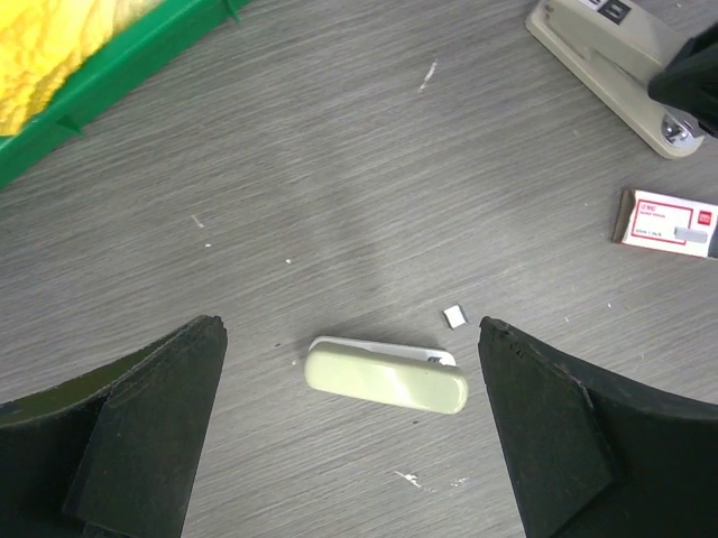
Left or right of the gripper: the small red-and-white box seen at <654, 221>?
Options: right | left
right

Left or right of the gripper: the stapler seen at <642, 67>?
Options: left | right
right

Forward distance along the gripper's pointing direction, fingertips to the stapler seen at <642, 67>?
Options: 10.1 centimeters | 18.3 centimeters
18.3 centimeters

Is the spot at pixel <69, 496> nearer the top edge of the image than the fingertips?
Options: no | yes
no

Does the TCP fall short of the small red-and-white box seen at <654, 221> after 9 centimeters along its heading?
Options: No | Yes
Yes

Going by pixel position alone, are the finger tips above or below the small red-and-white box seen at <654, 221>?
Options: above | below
below

